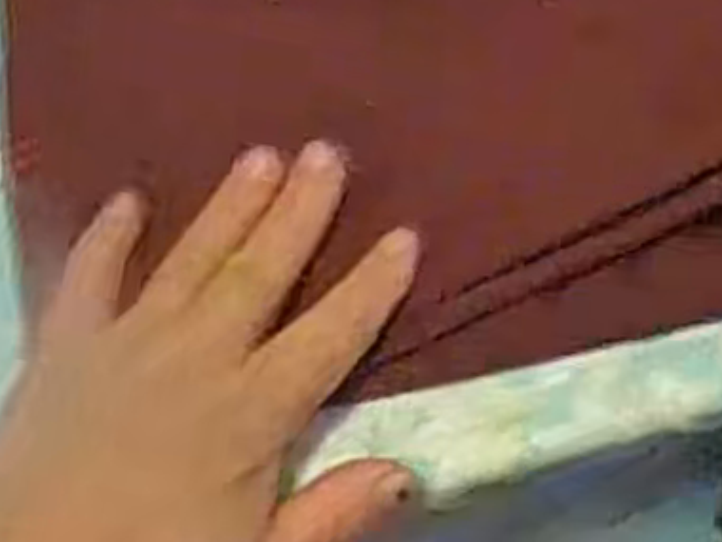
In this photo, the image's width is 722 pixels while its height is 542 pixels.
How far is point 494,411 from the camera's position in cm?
40.1

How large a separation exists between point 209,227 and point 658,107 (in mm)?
145

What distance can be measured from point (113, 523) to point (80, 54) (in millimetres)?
150

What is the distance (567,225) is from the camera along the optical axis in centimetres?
40.0

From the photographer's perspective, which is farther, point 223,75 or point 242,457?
point 223,75

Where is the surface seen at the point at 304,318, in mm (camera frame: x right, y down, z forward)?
(-15, 14, 397)

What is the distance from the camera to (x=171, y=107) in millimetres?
426

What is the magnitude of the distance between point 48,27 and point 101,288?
88 mm

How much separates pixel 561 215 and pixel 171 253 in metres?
0.12

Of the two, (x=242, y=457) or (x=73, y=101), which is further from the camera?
(x=73, y=101)

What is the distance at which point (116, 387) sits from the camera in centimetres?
39.0

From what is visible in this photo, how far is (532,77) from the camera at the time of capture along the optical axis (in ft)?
1.38

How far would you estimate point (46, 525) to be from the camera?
14.47 inches

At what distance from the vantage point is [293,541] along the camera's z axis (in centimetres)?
37.9

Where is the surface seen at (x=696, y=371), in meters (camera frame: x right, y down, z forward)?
(0.106, 0.033, 0.400)

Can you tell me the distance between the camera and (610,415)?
0.40 meters

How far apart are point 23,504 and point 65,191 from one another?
0.10 meters

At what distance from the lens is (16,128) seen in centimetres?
43.5

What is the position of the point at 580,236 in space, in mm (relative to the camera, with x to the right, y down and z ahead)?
(68, -10, 399)

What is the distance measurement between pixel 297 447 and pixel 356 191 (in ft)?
0.26
